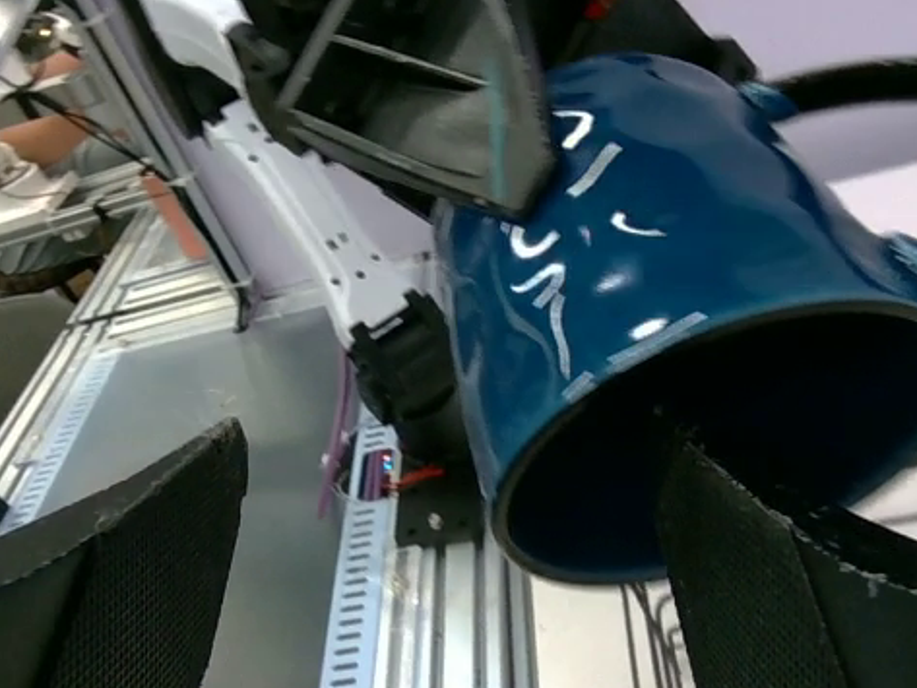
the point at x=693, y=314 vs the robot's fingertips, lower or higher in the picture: higher
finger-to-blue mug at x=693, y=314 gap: 6.1cm
